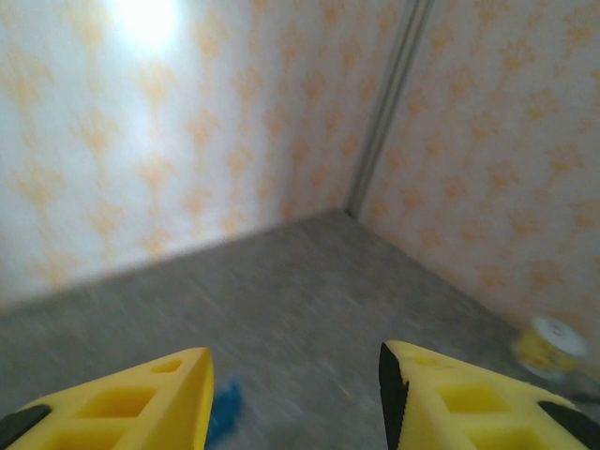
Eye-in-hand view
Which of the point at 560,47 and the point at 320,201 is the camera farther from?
point at 320,201
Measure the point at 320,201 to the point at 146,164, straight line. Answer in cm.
41.7
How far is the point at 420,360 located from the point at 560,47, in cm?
68.1
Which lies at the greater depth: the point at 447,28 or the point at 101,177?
point at 447,28
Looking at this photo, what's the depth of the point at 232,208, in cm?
67.3
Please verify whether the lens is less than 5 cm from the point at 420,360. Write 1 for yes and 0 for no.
0
